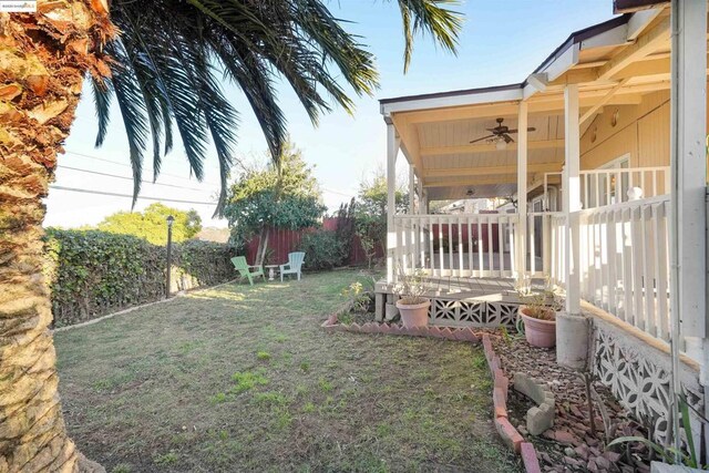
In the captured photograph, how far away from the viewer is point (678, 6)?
5.33 feet

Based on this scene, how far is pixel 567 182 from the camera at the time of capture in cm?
310

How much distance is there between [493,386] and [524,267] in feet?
6.80

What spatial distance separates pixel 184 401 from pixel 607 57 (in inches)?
180

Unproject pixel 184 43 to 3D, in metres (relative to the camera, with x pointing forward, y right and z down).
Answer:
(2.99, -1.56, -1.77)

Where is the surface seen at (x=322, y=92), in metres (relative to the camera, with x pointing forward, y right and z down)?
(3.11, -0.30, -1.37)

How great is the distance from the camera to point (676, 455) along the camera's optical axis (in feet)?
4.88

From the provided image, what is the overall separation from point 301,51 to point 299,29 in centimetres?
16

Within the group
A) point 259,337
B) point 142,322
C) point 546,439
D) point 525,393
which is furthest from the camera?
point 142,322

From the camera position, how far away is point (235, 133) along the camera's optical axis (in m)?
3.40

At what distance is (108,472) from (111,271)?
482 centimetres

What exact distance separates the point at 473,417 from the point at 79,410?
281 centimetres

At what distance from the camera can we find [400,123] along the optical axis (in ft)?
15.9

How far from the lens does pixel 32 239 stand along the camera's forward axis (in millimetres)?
1219

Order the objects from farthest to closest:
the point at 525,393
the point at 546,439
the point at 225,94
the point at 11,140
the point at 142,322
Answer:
the point at 142,322, the point at 225,94, the point at 525,393, the point at 546,439, the point at 11,140

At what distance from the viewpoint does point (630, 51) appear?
2.61 metres

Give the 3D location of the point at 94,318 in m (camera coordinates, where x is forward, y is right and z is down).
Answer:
(5.19, -4.13, 1.30)

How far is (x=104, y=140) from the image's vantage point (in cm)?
405

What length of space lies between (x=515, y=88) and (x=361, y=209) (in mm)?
8121

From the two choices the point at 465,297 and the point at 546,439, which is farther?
the point at 465,297

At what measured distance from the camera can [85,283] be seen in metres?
5.11

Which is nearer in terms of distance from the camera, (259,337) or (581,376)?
(581,376)

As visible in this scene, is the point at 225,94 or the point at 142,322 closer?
the point at 225,94
